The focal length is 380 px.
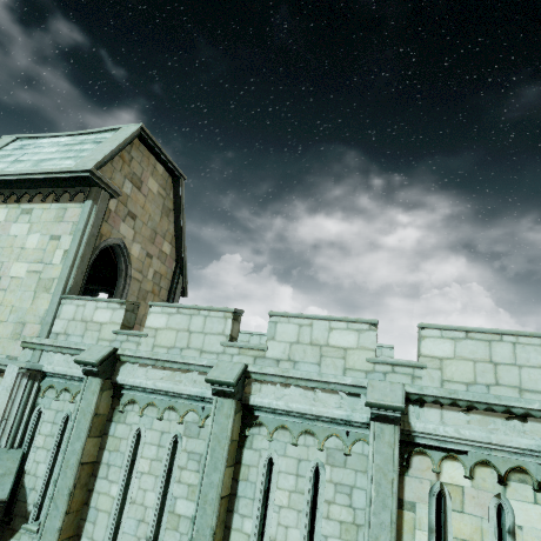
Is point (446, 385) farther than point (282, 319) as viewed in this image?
No

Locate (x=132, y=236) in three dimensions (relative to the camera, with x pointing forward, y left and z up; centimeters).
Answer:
(1362, 501, 120)

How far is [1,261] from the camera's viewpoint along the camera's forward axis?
1166cm

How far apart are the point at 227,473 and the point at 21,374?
6109 mm

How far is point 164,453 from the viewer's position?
8.36 meters

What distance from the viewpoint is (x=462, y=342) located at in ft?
24.0

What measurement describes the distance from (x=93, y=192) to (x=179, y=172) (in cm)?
473

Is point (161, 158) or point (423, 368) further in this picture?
point (161, 158)

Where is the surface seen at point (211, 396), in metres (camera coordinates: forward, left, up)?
(8.26, 1.31, -2.79)

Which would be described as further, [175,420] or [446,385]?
[175,420]

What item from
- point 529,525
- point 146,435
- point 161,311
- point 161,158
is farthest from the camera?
point 161,158

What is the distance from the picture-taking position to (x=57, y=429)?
9.29 m

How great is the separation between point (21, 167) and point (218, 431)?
10.8 metres

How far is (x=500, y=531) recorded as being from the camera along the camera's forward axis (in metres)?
8.77

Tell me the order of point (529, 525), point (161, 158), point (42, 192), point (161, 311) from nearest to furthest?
point (529, 525) → point (161, 311) → point (42, 192) → point (161, 158)

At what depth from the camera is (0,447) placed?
30.1 feet

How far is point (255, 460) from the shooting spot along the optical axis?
7.79m

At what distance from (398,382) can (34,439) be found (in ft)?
29.1

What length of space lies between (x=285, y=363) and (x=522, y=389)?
4442 millimetres

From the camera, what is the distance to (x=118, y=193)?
12.1 meters

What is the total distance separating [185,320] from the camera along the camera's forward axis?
9162 millimetres

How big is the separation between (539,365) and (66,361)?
10.6 metres

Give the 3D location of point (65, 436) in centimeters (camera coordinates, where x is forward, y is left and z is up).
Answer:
(916, 502, -407)
